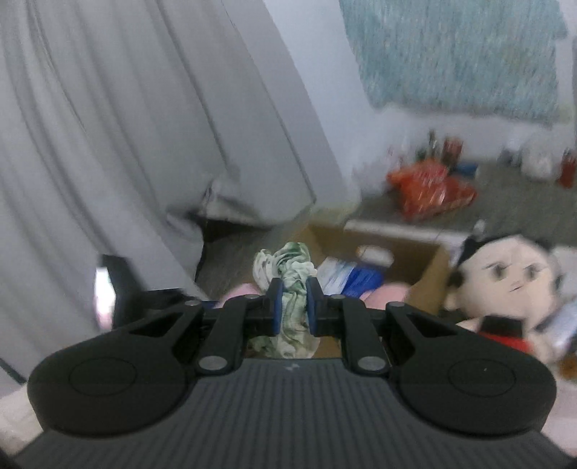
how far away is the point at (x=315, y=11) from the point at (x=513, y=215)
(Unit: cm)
Around 144cm.
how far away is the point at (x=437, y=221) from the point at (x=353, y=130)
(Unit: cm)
Around 68cm.
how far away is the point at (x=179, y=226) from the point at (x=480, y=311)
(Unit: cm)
Around 131cm.
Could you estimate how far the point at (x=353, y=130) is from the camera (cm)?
Roughly 142cm from the viewpoint.
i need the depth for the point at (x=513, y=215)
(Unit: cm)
90cm.
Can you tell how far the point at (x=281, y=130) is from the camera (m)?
Depth: 1.44m.
